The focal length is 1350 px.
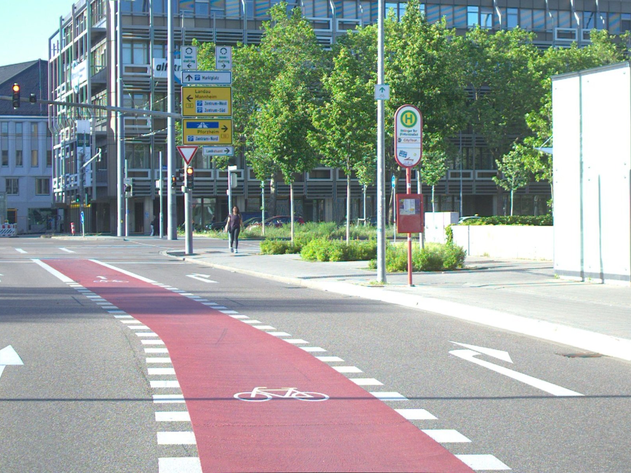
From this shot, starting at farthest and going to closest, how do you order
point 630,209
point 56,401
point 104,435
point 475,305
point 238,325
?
point 630,209, point 475,305, point 238,325, point 56,401, point 104,435

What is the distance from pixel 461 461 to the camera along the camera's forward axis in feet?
27.5

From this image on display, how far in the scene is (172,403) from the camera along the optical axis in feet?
35.2

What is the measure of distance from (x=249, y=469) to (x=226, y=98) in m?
43.7

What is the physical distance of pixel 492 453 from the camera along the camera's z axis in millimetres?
8686

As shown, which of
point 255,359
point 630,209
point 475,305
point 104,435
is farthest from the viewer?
point 630,209

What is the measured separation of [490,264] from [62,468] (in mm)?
27358

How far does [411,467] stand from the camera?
8.18m

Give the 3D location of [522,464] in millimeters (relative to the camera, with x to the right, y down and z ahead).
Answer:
(1278, 1402, 8342)

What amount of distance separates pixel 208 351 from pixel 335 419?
498 centimetres

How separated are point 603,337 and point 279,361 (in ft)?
13.0

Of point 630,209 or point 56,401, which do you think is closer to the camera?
point 56,401

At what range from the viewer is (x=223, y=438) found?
9084 millimetres

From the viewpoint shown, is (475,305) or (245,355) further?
(475,305)

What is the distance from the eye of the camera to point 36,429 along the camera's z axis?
9.30m

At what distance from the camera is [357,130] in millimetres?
40479

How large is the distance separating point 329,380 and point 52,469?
15.7ft

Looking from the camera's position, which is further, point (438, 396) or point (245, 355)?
point (245, 355)

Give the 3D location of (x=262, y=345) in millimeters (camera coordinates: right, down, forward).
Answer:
(-604, 1244, 15461)

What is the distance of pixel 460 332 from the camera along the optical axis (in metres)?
17.6

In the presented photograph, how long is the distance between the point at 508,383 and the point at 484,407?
148 centimetres

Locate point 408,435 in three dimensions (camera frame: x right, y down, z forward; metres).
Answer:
(0.65, 1.37, 9.38)

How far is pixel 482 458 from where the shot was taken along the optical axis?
8620 mm
